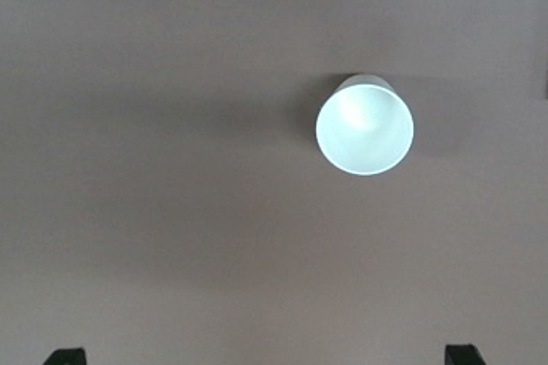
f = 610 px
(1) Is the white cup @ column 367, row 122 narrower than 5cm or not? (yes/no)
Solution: no
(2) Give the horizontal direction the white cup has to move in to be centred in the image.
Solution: left
